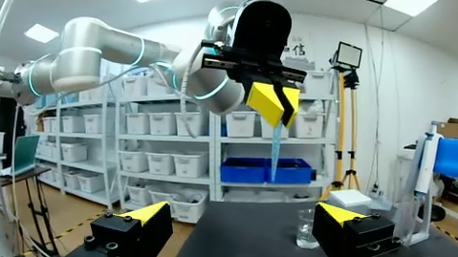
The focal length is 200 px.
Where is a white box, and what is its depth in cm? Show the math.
Pixel: (241, 121)
Edges: (227, 124), (253, 124)
Size in pixels = 253 - 227 = 26 px
Physical size ≈ 24.4 cm
Distance = focal length * physical size / size in pixels = 200 * 24.4 / 26 = 187.7 cm
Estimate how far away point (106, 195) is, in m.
1.994
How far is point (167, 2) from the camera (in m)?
2.053
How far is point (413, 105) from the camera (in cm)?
221.4
